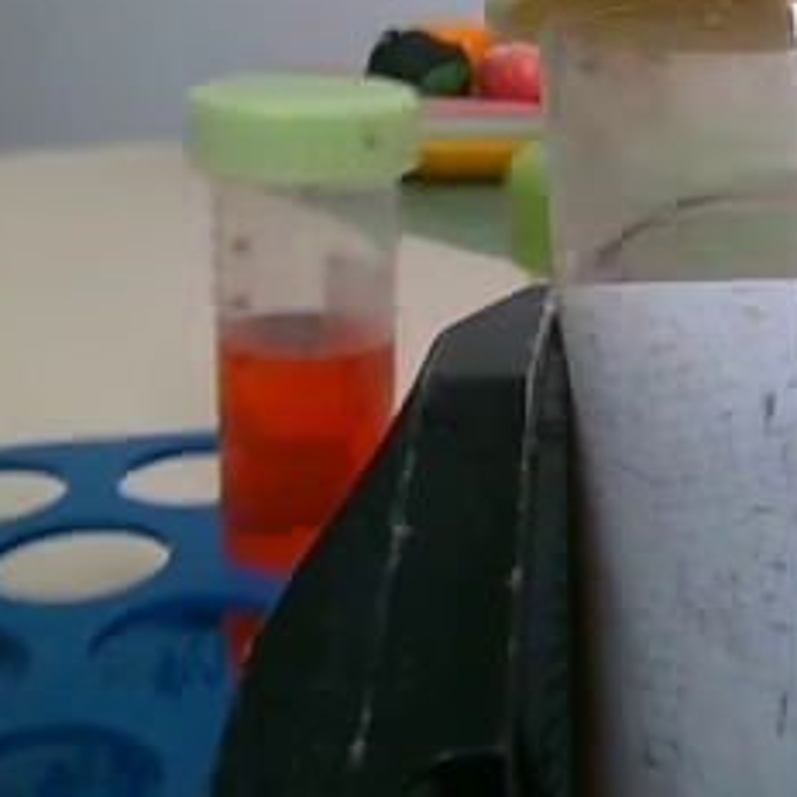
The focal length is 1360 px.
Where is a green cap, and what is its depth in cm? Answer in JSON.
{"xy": [266, 128], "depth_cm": 20.7}
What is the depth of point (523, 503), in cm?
6.7
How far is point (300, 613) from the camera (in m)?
0.063
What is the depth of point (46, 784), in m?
0.158
